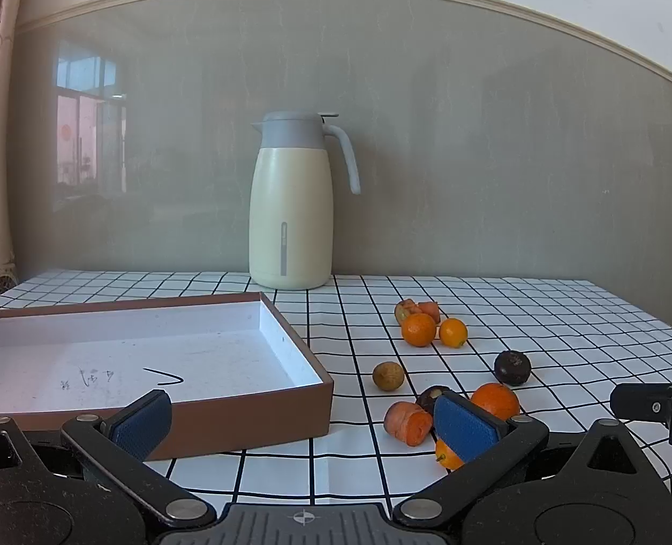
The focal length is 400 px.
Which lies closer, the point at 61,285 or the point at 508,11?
the point at 61,285

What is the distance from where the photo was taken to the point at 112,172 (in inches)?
26.03

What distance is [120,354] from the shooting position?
0.37 metres

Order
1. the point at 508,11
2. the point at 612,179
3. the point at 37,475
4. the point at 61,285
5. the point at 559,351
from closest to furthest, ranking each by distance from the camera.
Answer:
1. the point at 37,475
2. the point at 559,351
3. the point at 61,285
4. the point at 508,11
5. the point at 612,179

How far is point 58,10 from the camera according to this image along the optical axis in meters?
0.56

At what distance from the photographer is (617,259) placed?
785 mm

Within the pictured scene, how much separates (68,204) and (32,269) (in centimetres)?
17.7

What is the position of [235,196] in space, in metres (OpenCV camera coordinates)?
(-0.178, -0.138, 0.694)

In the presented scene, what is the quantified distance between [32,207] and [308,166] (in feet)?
1.94

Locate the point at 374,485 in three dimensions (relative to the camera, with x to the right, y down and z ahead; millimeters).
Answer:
(27, 137, 233)

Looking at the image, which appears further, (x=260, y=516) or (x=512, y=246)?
(x=512, y=246)

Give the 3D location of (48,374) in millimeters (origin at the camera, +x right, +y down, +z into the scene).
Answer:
(-279, 96, 309)

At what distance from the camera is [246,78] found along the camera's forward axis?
64.6 centimetres

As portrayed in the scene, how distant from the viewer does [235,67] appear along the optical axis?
0.64m

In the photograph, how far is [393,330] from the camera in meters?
0.49

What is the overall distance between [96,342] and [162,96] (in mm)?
481

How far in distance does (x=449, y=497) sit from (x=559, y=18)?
0.96 m

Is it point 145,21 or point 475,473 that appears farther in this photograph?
point 145,21

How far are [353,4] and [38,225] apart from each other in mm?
765

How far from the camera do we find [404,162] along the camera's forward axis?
704 millimetres

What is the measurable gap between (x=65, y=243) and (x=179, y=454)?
0.65m

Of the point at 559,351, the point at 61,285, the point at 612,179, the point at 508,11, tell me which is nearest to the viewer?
the point at 559,351

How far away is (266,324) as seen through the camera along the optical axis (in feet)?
1.43
